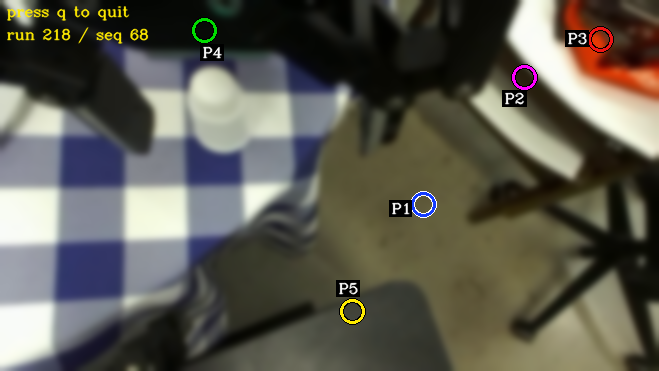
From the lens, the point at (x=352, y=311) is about 13.5 inches away.
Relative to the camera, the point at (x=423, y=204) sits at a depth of 55.8 inches.
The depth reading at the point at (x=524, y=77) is 32.2 inches.
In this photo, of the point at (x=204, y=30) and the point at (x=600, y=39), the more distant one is the point at (x=600, y=39).
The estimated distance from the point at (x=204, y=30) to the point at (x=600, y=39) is 31.0 inches.
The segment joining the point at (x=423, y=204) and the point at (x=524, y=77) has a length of 26.6 inches.
